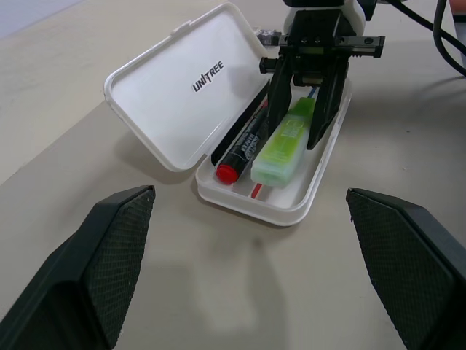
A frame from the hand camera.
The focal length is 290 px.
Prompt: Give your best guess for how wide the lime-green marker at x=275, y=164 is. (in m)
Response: Roughly 0.027 m.

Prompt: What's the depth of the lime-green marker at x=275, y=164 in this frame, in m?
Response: Roughly 0.195 m.

